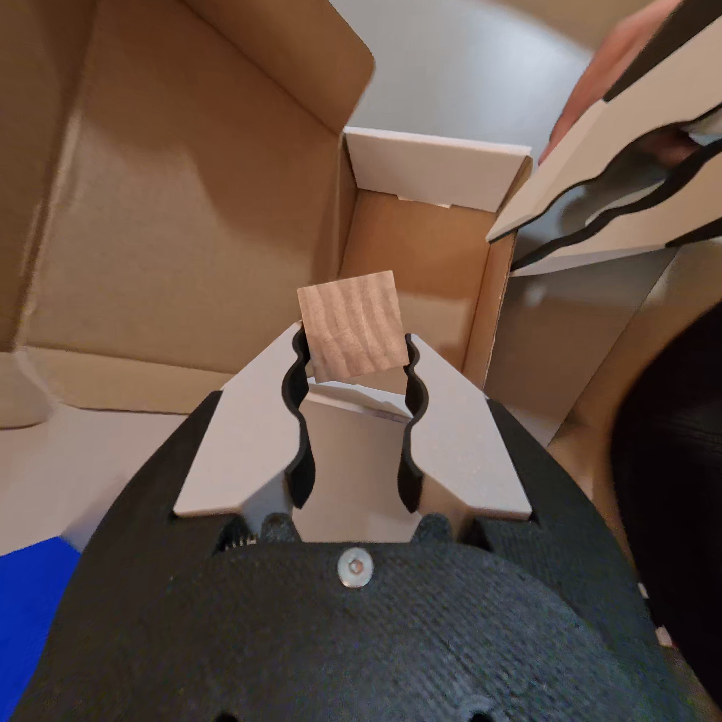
1. Determine the additional camera distance of the open box @ column 422, row 273 over the cube @ column 353, row 326. Answer in m.
The gap is 0.097 m.
2. What distance separates the surface at column 329, row 464 from the camera in m?
That's 0.221 m.
3. Estimate the true distance between the blue bin @ column 27, row 609 and the open box @ column 422, row 273. Answer in m.
Roughly 0.341 m.
4. The cube @ column 353, row 326 is how far from the surface at column 339, row 353 in m?
My estimate is 0.012 m.
5. Along the viewing direction, how far away is the blue bin @ column 27, row 609 in m?
Maybe 0.194 m.
6. Has the surface at column 680, row 122 got more than 0.2 m of space between it and the camera? Reply YES or NO.
NO
7. Work out how far the surface at column 339, row 353 is from the camera's viewpoint. Answer in m.
Its depth is about 0.120 m.
